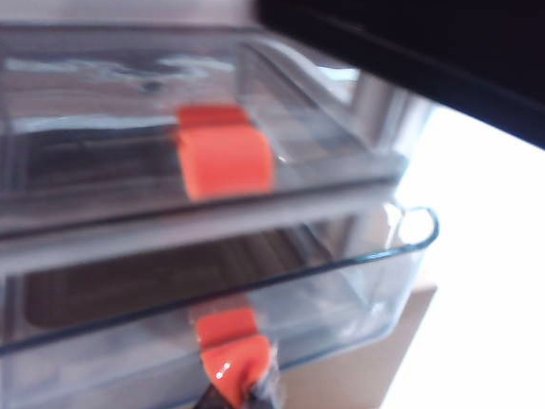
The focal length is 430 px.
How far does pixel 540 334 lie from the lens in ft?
0.925

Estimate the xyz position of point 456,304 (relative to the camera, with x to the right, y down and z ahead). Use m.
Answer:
(0.129, 0.070, 0.298)

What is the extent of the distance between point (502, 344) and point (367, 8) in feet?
0.885

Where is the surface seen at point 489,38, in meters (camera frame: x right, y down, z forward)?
(0.033, -0.025, 0.065)

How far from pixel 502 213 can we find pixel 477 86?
39.1 cm

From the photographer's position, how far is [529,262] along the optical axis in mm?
348

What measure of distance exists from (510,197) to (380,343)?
1.061 feet

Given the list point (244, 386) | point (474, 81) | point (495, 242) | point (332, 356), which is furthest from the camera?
point (495, 242)

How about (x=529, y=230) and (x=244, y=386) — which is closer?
(x=244, y=386)

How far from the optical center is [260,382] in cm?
8.9

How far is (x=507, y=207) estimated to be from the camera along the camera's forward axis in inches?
16.45

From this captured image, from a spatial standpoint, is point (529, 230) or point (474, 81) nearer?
point (474, 81)

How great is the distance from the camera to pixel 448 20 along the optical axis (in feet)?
0.219

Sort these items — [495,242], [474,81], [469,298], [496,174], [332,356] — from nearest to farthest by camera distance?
[474,81] < [332,356] < [469,298] < [495,242] < [496,174]

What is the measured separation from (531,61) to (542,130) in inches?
0.43

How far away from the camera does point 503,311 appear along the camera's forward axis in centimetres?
29.7

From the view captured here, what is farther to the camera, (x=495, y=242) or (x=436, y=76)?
(x=495, y=242)

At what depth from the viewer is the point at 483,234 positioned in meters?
0.373

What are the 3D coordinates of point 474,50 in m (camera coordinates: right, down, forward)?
(0.031, -0.024, 0.066)

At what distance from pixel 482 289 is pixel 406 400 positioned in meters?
0.124

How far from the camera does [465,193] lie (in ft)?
1.421

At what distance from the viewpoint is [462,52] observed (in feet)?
0.218

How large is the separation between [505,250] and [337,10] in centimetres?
34.7
